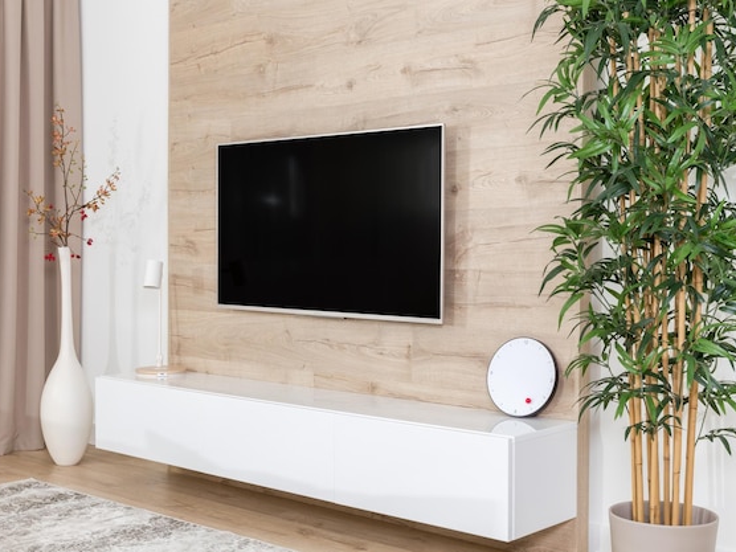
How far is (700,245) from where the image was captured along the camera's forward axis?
2.47 meters

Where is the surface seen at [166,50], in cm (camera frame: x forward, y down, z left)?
(458, -105, 94)

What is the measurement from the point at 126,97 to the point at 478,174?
2170 mm

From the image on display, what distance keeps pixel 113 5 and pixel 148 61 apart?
0.42m

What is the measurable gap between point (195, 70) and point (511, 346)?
2.03 metres

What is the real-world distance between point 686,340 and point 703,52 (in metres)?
0.76

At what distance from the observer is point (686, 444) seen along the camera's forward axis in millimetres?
2930

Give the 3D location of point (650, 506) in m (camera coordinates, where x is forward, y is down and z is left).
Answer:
(2.72, 0.64, -0.78)

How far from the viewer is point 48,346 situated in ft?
16.3

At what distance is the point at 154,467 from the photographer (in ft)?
14.6

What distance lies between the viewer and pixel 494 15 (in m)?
3.36

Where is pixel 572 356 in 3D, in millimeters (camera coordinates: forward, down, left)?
(3164, 260, -658)

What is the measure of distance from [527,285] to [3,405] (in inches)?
109

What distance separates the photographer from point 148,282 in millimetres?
4302

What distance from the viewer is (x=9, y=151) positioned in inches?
187

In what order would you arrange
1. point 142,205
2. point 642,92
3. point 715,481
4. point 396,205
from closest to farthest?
1. point 642,92
2. point 715,481
3. point 396,205
4. point 142,205

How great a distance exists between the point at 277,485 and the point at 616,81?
1858 millimetres

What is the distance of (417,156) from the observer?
3483mm

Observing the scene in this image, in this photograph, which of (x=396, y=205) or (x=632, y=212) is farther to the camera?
(x=396, y=205)

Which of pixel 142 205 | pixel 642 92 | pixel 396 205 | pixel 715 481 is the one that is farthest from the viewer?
pixel 142 205

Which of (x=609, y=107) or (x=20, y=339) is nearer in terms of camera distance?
(x=609, y=107)

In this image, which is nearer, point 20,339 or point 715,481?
point 715,481

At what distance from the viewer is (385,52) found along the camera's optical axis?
366cm
